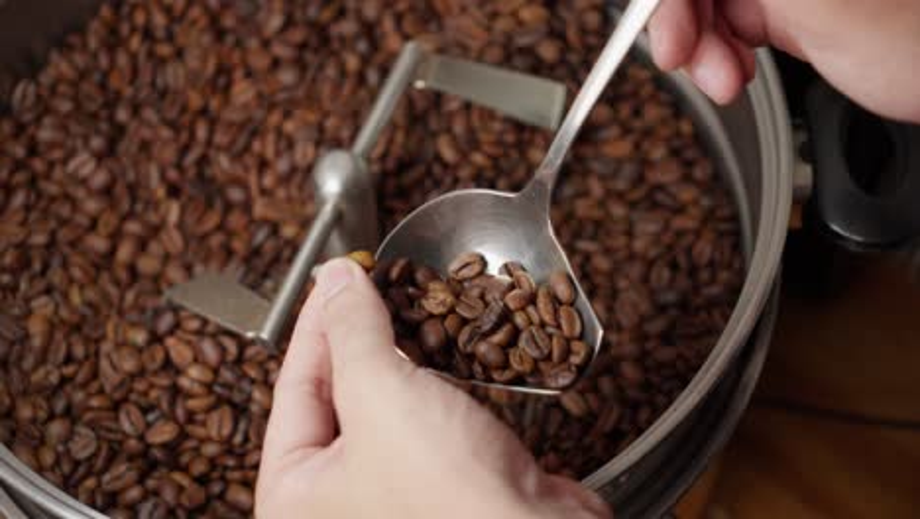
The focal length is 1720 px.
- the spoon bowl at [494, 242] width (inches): 3
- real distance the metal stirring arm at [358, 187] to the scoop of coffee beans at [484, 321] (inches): 4
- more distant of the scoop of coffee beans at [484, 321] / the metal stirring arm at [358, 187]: metal stirring arm
